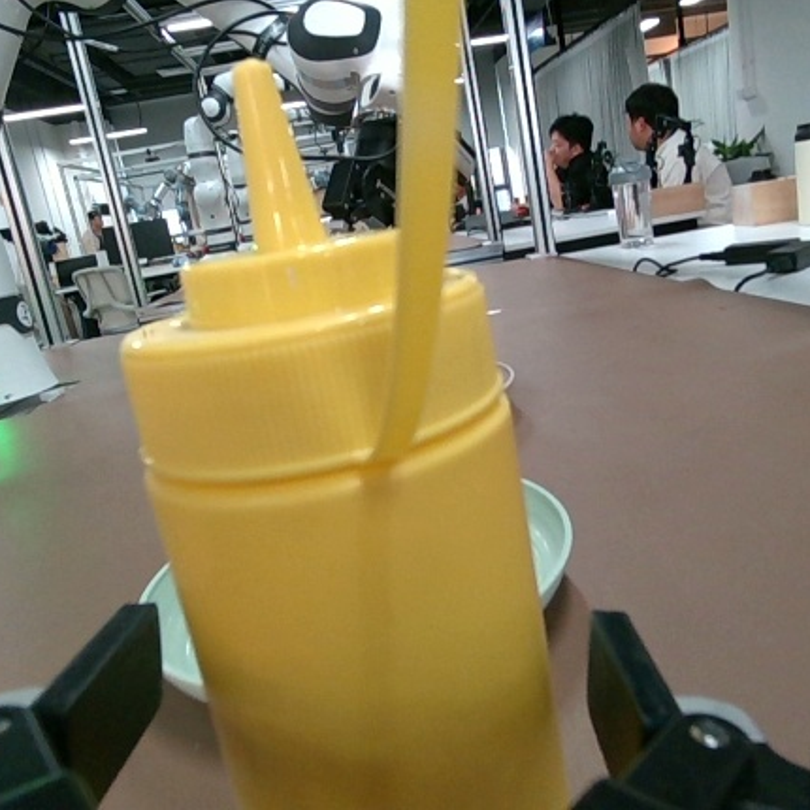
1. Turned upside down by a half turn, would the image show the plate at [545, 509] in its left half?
yes
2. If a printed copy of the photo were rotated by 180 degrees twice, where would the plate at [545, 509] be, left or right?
right
